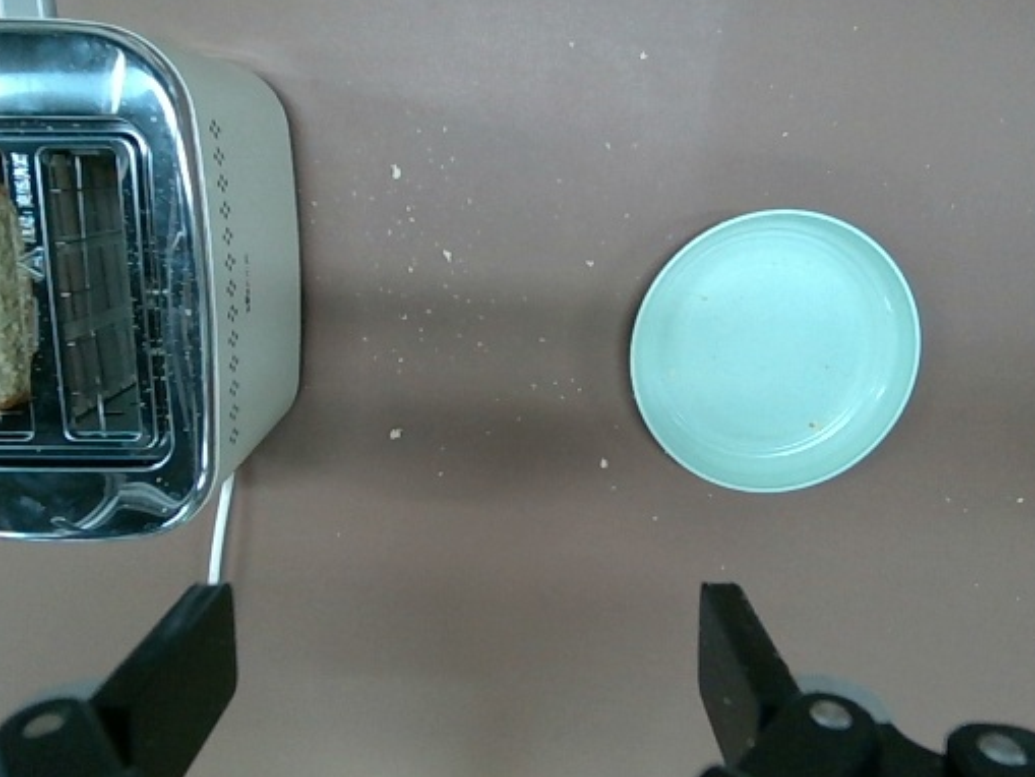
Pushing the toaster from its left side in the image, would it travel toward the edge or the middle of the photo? The middle
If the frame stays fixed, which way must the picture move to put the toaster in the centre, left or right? Right
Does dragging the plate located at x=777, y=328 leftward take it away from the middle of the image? No
